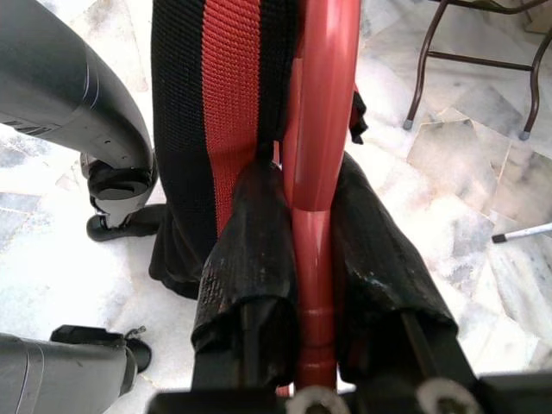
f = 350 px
### Estimate the distance between the camera and the surface at <112, 131>. [centimeters] Use a full sentence.
Looking through the camera, the surface at <112, 131> is about 34.3 cm away.

### Could you estimate how far the surface at <222, 101> is from the camera, in centimeters? Use a full sentence.
The z-distance from the camera to the surface at <222, 101> is 8.2 cm.

### Measure the surface at <222, 101> to the surface at <477, 111>, straight line. [centimeters] Use a full sentence.
The distance of the surface at <222, 101> from the surface at <477, 111> is about 133.8 cm.

